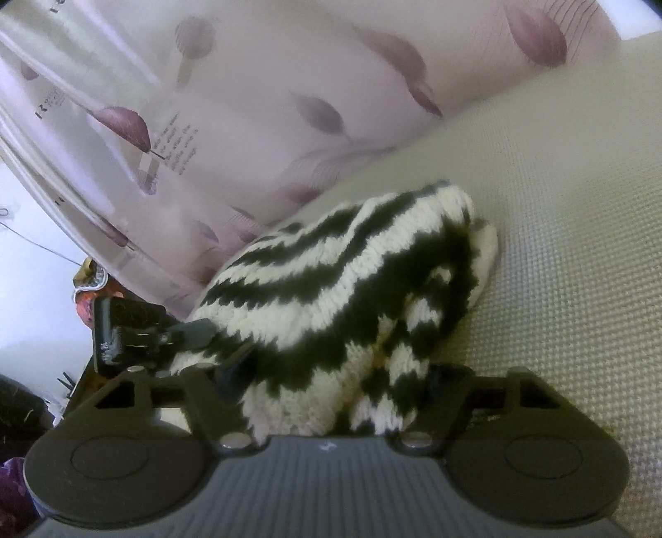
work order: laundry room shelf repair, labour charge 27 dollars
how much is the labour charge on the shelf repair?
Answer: the labour charge is 27 dollars.
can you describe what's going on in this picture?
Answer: a dark gripper is up close to a striped black and cream knit item resting on a beige textured surface. behind it hangs a pale pinkish curtain with a purple leaf print and some lettering. there's a bit of white wall and some clutter off to the left.
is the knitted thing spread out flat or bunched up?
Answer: it's bunched up in a heap.
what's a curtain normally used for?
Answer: it's used to cover a window or doorway for privacy or to block light.
what is distance of the spot at <318, 52> to the camera
[inches]
Answer: The spot at <318, 52> sits about 12.1 in away.
how far away is the spot at <553, 295> from the camera in this shot
[inches]
Answer: Somewhere near 3.8 in.
